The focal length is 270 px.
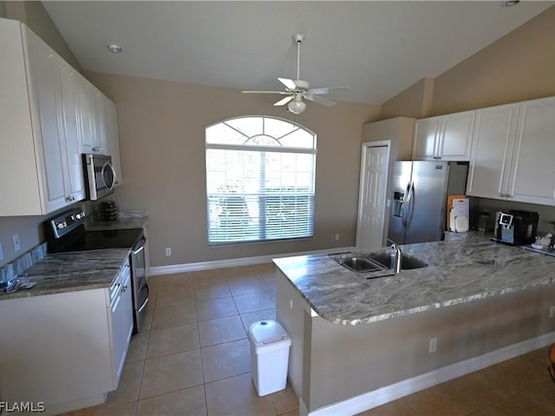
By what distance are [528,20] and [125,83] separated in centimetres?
489

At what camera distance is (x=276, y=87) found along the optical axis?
405cm

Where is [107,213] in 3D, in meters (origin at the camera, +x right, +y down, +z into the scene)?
(-2.19, 0.07, 3.63)

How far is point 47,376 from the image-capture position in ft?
6.06

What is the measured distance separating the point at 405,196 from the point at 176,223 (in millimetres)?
3395

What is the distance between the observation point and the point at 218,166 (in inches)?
169

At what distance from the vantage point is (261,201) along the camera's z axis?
4.60m

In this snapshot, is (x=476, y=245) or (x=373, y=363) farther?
(x=476, y=245)

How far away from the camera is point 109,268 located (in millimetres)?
2095

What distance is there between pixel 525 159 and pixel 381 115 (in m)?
2.63

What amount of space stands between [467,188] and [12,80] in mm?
4227

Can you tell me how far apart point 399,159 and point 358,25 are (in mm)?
1993

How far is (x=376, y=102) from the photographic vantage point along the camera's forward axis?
487 cm

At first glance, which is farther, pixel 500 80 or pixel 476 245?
pixel 500 80

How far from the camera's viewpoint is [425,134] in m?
3.93

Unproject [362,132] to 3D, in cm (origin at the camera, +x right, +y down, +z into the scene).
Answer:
(155, -139, 494)

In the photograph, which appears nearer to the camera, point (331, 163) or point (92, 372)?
point (92, 372)

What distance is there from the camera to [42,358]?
1817 millimetres

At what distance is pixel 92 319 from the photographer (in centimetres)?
188

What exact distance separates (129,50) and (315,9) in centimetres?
214

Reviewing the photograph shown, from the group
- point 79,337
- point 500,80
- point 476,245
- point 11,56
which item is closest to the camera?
point 11,56

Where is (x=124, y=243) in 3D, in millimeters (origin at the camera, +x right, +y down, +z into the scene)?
(-1467, 337, 2694)

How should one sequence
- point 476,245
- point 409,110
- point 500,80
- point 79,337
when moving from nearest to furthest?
point 79,337, point 476,245, point 500,80, point 409,110
